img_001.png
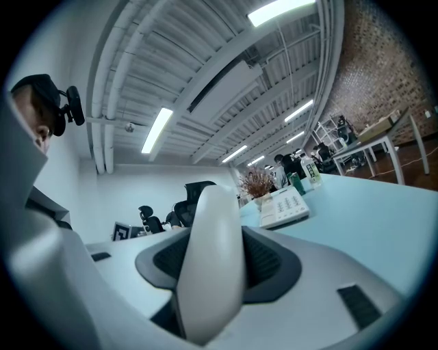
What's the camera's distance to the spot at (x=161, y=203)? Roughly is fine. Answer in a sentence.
The z-distance from the camera to the spot at (x=161, y=203) is 2.8m.

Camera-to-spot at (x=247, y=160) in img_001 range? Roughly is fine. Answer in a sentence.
The depth of the spot at (x=247, y=160) in img_001 is 5.5m.

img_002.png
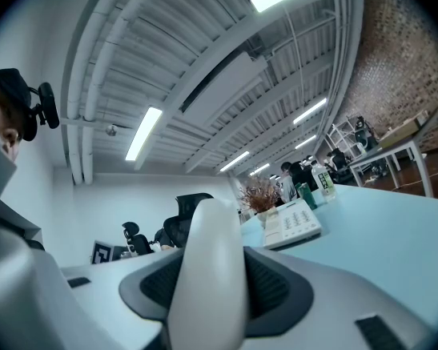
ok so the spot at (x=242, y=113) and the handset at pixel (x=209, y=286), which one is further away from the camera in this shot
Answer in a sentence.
In this photo, of the spot at (x=242, y=113) and the handset at pixel (x=209, y=286), the more distant one is the spot at (x=242, y=113).

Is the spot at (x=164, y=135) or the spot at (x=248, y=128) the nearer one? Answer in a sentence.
In this photo, of the spot at (x=164, y=135) and the spot at (x=248, y=128), the one closer to the camera is the spot at (x=164, y=135).

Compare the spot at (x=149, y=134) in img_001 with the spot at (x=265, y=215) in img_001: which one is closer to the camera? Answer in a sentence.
Between the spot at (x=149, y=134) in img_001 and the spot at (x=265, y=215) in img_001, the lens is nearest to the spot at (x=265, y=215) in img_001.

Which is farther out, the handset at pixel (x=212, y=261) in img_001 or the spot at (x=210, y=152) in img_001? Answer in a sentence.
Of the handset at pixel (x=212, y=261) in img_001 and the spot at (x=210, y=152) in img_001, the one with the larger depth is the spot at (x=210, y=152) in img_001.

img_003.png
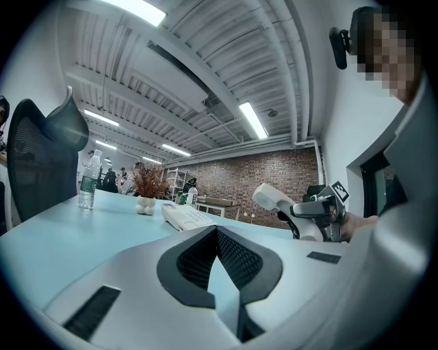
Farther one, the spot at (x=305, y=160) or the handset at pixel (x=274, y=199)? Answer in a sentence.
Seen from the camera, of the spot at (x=305, y=160) and the handset at pixel (x=274, y=199) the further one is the spot at (x=305, y=160).

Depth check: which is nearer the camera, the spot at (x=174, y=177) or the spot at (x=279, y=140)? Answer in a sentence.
Of the spot at (x=174, y=177) and the spot at (x=279, y=140), the shallower in depth is the spot at (x=279, y=140).

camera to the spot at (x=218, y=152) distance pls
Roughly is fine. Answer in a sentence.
The photo places the spot at (x=218, y=152) at a depth of 4.3m.

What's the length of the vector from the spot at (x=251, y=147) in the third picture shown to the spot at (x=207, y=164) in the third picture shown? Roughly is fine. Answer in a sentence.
Taking depth into account, the spot at (x=251, y=147) in the third picture shown and the spot at (x=207, y=164) in the third picture shown are 2.3m apart.

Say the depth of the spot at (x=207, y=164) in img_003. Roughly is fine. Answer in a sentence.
The estimated depth of the spot at (x=207, y=164) in img_003 from the camera is 5.0m.

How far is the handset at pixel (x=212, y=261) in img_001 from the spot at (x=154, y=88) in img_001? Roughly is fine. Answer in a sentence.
The vector from the handset at pixel (x=212, y=261) in img_001 to the spot at (x=154, y=88) in img_001 has a length of 2.5m.

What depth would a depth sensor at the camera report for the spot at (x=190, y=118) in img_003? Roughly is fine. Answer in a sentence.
The spot at (x=190, y=118) in img_003 is at a depth of 2.9m.

